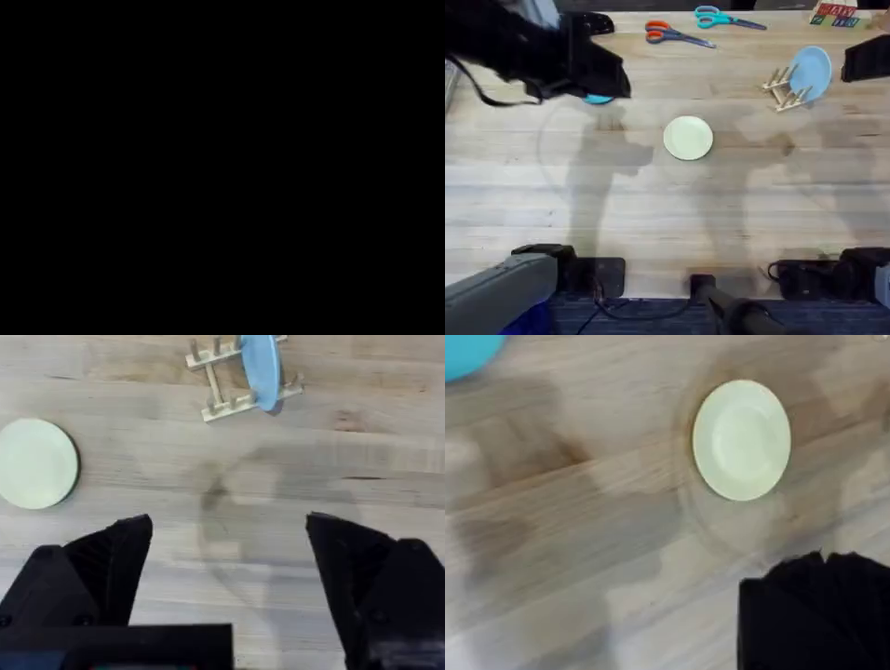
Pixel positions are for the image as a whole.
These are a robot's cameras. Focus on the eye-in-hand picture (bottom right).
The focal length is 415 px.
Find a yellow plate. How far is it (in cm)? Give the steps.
Location: (743, 439)
Edges: (741, 380), (741, 501)
Span in the image = 501 - 380 = 121 px
Actual span ≈ 11.6 cm
Depth = focal length · actual span / span in the image = 415 · 11.6 / 121 = 39.8 cm
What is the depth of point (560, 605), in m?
0.337
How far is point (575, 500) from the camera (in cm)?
33.3
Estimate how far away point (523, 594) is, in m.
0.320
